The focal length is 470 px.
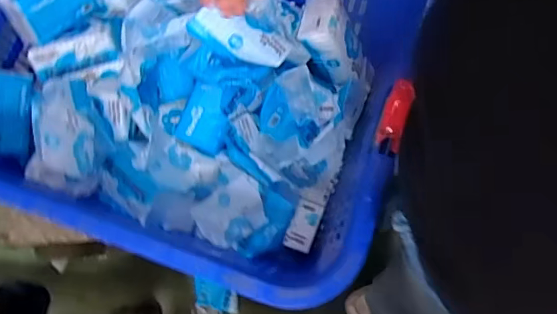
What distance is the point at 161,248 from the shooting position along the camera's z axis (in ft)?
1.723

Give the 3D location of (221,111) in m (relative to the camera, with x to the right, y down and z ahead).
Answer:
(-0.092, -0.073, 0.758)

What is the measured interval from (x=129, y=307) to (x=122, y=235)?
2.734ft

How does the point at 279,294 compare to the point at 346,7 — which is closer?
the point at 279,294

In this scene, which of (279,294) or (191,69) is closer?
(279,294)

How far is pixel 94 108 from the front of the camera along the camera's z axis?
0.693 meters

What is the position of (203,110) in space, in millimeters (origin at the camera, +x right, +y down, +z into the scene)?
(-122, -75, 760)

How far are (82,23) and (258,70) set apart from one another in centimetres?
36.9

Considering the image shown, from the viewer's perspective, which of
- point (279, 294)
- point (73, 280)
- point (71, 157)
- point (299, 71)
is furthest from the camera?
point (73, 280)

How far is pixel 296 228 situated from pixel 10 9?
0.599 meters

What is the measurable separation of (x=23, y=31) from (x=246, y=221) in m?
0.511

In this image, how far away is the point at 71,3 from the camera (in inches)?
31.90

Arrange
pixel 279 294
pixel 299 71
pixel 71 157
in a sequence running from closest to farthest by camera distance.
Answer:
pixel 279 294 < pixel 71 157 < pixel 299 71

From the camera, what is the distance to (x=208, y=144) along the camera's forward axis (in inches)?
30.85

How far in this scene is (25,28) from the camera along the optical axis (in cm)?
78.8

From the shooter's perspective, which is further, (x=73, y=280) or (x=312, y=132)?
(x=73, y=280)

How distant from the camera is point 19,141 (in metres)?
0.784

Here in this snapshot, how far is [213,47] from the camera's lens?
0.712 meters

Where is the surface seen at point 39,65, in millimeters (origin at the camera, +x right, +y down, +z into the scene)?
(-401, -154, 788)

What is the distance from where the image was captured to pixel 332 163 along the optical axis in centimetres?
74.4

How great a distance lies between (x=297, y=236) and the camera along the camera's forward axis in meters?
0.812

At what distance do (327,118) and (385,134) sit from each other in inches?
5.90

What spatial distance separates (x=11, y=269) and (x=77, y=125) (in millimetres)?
936
